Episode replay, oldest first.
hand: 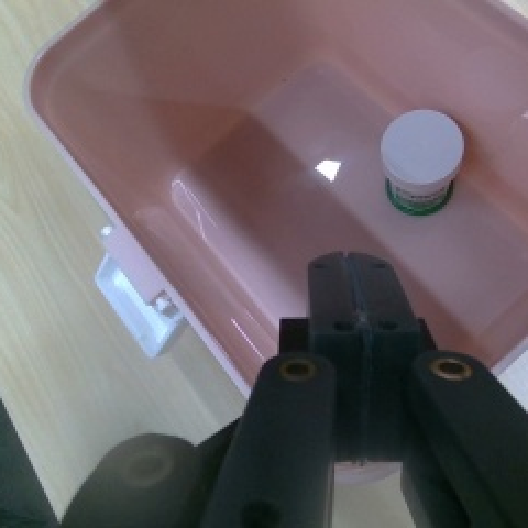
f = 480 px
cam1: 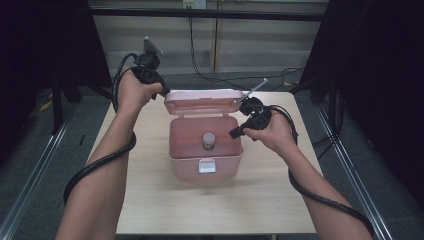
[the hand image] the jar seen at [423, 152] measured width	37 millimeters
